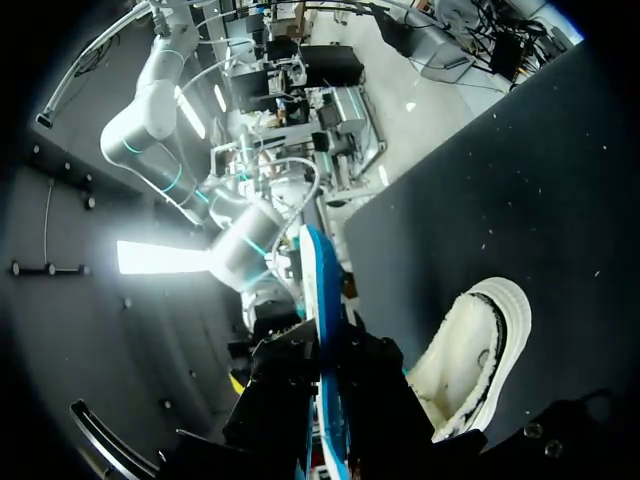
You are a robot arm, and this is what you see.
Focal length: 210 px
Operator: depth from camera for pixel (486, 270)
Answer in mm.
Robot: 159 mm.
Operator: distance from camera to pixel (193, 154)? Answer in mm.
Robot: 3842 mm.
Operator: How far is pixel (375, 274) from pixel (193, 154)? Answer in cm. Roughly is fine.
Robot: 509 cm.
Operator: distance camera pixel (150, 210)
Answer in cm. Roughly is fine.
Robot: 231 cm.
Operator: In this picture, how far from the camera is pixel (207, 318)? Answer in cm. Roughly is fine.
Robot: 348 cm.
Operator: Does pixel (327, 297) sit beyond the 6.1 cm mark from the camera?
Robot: Yes.
